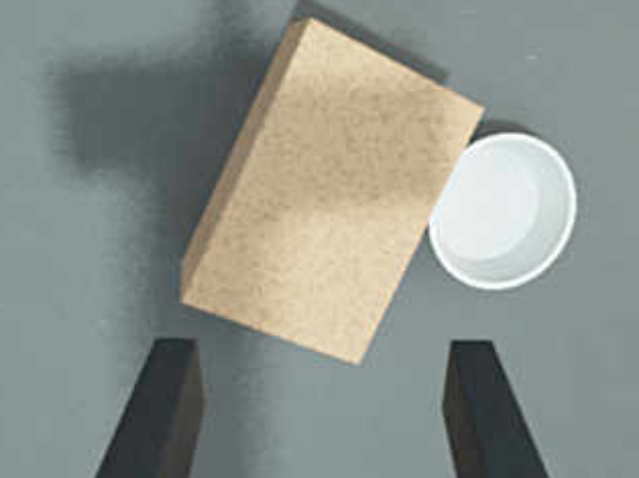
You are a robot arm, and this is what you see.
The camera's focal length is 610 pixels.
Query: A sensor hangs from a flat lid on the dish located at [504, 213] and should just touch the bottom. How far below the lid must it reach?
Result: 20 mm.
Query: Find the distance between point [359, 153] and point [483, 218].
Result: 112 mm.
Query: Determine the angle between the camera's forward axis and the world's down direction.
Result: 20 deg.
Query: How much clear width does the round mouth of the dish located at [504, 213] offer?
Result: 77 mm.
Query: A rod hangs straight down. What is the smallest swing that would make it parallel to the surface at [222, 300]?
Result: 90 deg.
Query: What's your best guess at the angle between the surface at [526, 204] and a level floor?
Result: 1 deg.
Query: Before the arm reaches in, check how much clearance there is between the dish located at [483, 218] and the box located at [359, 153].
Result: 12 mm.
